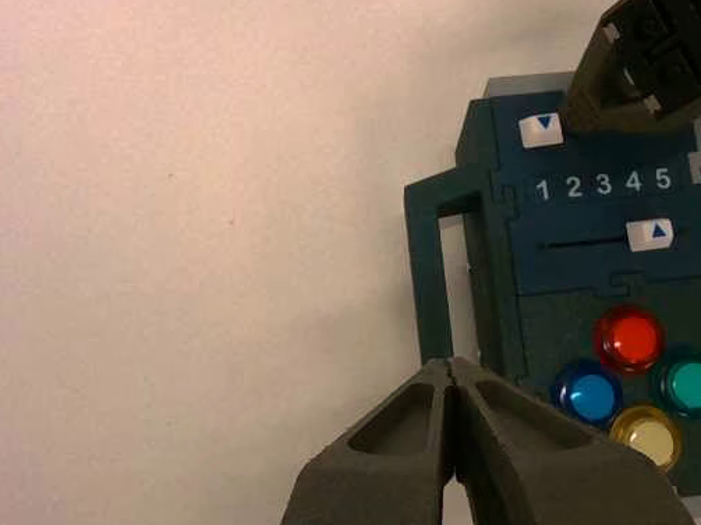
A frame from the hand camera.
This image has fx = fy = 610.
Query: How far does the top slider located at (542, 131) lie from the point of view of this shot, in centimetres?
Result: Looks like 28.6 centimetres.
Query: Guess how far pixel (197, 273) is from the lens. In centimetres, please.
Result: It's about 38.2 centimetres away.
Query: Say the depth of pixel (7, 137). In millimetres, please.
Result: 406 millimetres, roughly.
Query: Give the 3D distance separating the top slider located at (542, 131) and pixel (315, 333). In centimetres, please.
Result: Estimated: 17.7 centimetres.
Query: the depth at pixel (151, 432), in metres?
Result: About 0.368 metres from the camera.
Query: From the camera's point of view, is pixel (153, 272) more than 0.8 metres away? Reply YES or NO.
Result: NO
